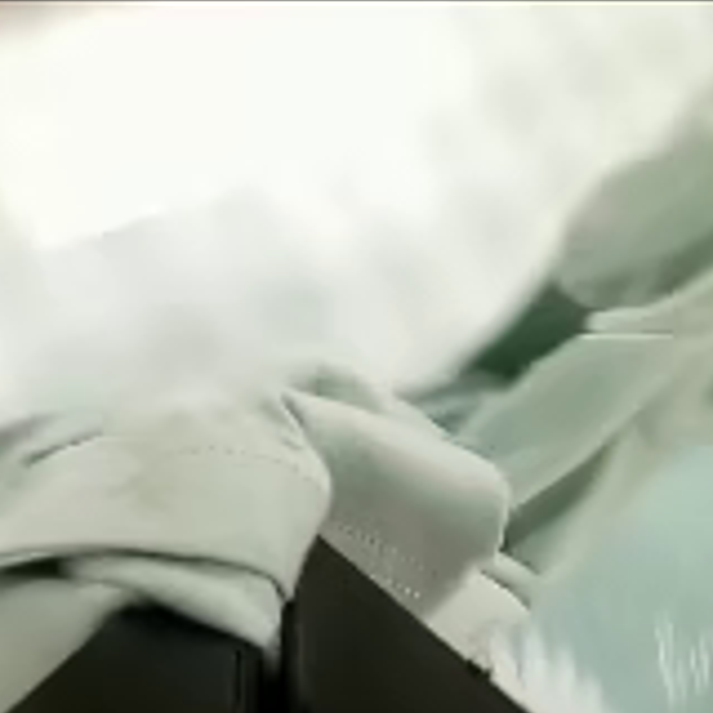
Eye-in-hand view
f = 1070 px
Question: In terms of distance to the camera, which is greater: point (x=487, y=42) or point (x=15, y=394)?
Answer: The farther one is point (x=487, y=42).

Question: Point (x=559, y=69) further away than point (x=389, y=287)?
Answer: Yes.

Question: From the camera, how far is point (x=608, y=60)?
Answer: 83.4 cm from the camera.

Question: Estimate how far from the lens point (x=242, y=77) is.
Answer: Estimated at 71.2 cm.

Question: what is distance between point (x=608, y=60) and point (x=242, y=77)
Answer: Straight line: 29.5 cm.

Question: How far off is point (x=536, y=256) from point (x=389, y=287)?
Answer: It comes to 11.3 cm.

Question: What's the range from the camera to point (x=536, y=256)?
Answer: Somewhere near 73.0 cm.

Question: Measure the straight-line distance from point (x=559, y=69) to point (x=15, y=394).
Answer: roughly 47.3 cm

